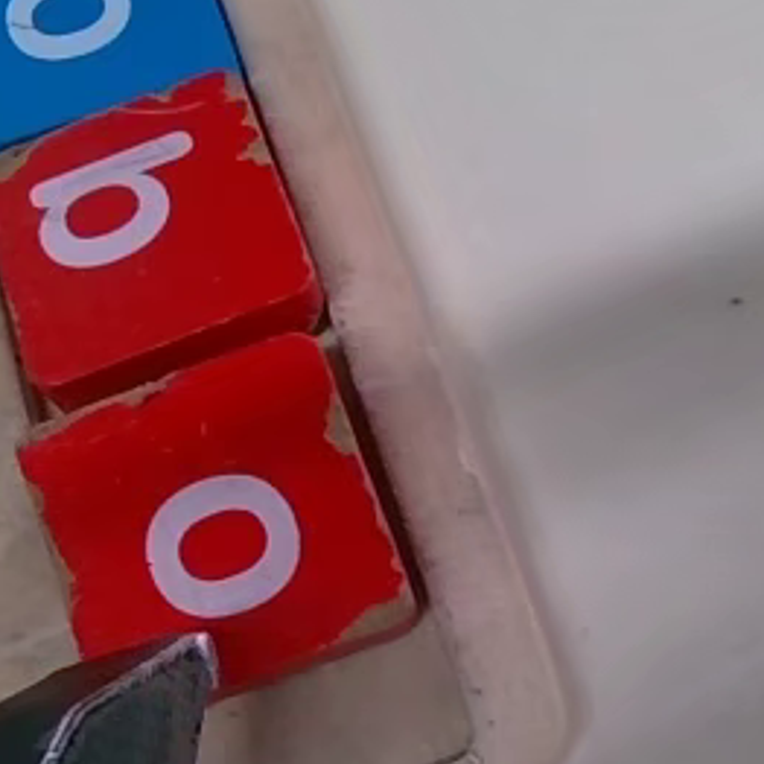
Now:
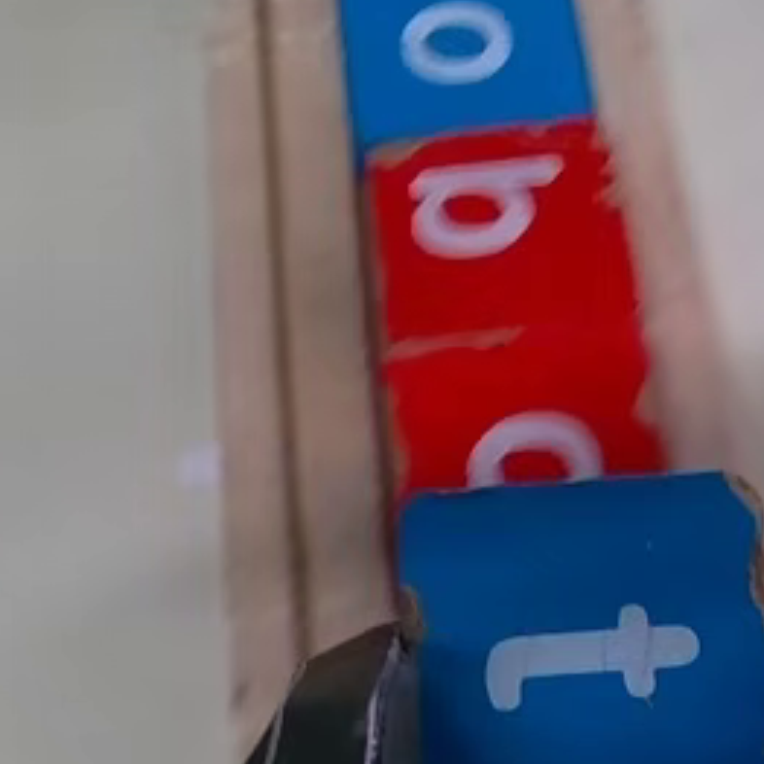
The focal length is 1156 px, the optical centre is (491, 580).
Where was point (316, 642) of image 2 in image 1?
out of view
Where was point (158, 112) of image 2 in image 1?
out of view
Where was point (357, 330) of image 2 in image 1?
out of view
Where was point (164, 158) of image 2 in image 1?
out of view
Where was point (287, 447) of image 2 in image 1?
out of view
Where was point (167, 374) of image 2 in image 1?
out of view
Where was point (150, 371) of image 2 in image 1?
out of view
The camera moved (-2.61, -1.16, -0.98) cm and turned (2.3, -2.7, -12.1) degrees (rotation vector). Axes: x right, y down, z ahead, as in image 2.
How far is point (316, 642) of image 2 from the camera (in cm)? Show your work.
Match in image 1: out of view, so can't triangulate
Depth by eye ≈ 12.8 cm
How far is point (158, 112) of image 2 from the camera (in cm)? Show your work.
Match in image 1: out of view, so can't triangulate
Depth by eye ≈ 15.7 cm
